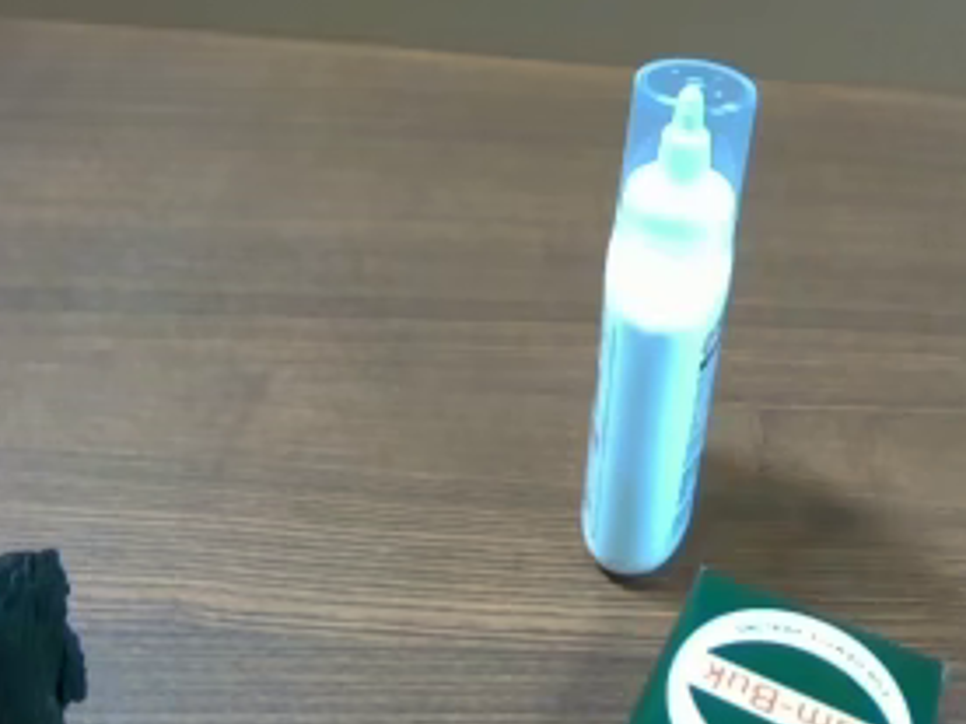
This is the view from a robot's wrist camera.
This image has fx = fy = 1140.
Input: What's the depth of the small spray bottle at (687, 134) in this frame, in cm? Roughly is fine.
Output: approx. 27 centimeters
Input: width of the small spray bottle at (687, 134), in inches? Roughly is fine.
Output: approx. 1 inch
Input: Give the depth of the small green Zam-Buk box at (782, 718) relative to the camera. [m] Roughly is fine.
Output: approx. 0.26 meters
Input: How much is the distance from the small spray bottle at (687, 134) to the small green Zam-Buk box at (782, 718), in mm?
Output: approx. 136 millimeters
